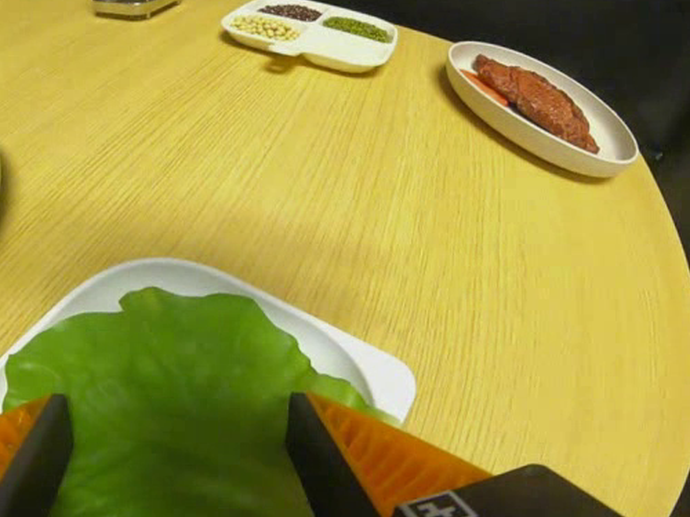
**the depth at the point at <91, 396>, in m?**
approximately 0.126 metres

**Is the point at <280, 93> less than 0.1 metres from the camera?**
no

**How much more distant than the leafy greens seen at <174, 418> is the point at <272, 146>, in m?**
approximately 0.143 metres

